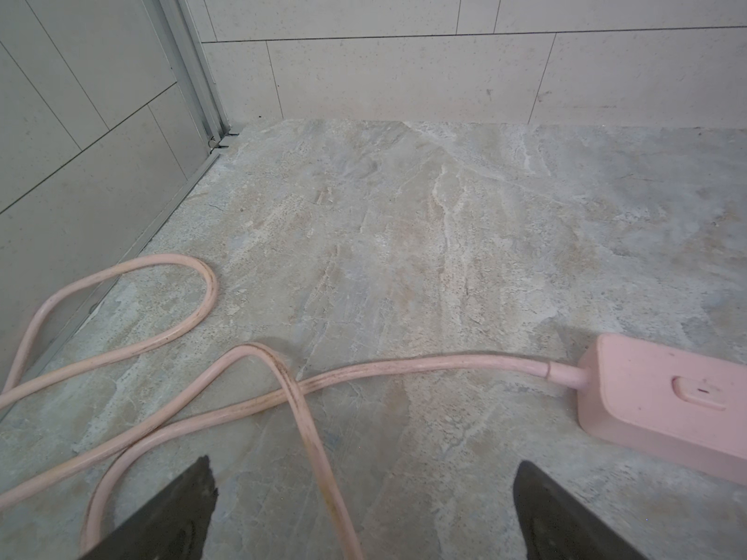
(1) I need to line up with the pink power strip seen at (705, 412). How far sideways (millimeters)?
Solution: 149 mm to the right
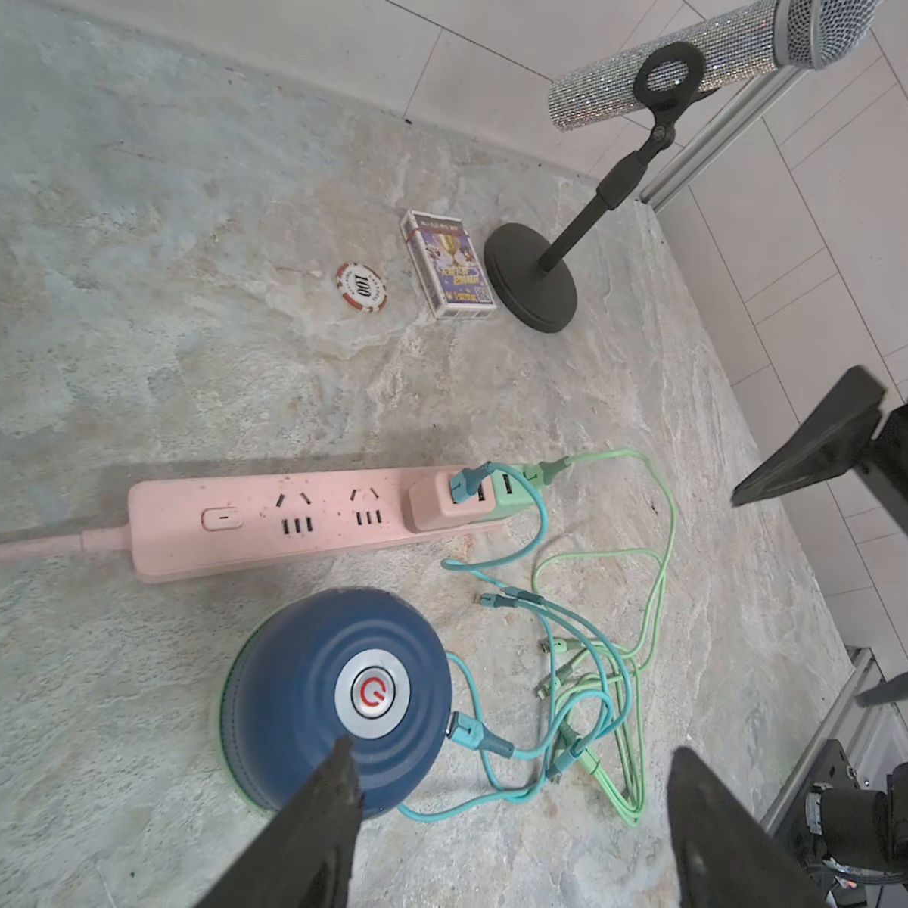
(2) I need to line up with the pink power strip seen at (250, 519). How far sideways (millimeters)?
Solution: 137 mm to the left
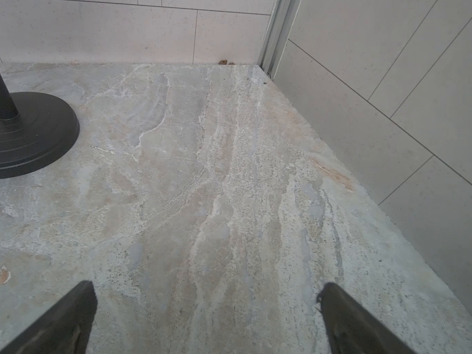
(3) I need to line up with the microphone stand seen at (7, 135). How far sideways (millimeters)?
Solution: 201 mm to the left
